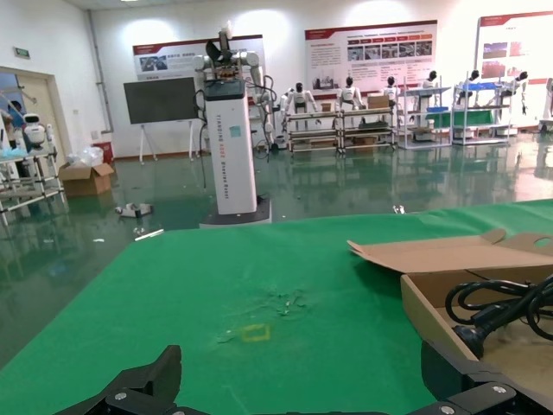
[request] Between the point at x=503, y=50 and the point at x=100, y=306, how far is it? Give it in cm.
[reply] About 768.2 centimeters apart.
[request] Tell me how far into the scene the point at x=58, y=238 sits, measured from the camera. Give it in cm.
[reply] I'd estimate 338.0 centimeters.
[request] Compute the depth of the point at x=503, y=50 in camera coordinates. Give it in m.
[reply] Roughly 6.075 meters from the viewpoint.
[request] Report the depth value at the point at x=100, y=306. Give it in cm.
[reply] Looks like 56.6 centimeters.
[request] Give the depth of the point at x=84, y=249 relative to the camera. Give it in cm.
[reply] About 309.3 centimeters.
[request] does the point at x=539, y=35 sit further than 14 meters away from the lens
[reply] No
